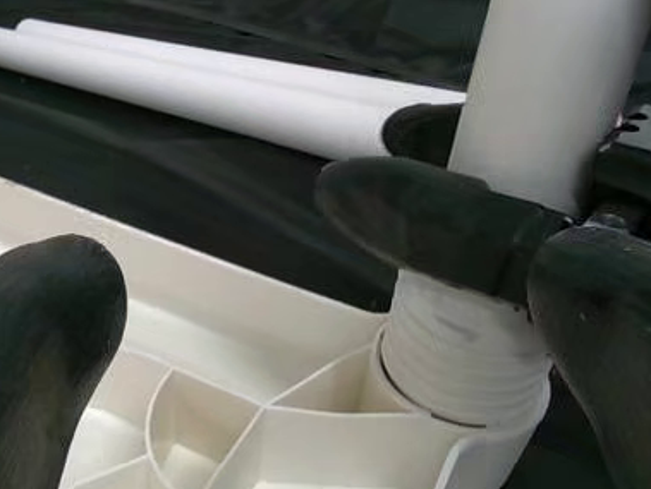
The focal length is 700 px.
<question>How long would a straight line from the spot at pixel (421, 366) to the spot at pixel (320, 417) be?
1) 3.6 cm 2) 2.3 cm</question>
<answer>1) 3.6 cm</answer>
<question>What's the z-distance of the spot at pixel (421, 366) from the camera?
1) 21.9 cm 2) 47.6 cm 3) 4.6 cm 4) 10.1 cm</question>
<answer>1) 21.9 cm</answer>
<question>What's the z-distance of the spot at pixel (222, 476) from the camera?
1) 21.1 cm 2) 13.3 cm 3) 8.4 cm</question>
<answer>1) 21.1 cm</answer>
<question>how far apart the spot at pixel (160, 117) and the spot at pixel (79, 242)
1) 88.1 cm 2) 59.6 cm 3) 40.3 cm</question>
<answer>3) 40.3 cm</answer>
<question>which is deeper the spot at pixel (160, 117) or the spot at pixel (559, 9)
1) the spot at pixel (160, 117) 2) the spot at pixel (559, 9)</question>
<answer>1) the spot at pixel (160, 117)</answer>
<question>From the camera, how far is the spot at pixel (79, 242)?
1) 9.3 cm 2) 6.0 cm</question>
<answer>1) 9.3 cm</answer>
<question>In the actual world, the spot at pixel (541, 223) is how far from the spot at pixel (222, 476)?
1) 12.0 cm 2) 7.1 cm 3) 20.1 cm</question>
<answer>1) 12.0 cm</answer>
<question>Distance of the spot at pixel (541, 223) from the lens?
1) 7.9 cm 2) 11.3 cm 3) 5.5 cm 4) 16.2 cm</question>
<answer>4) 16.2 cm</answer>
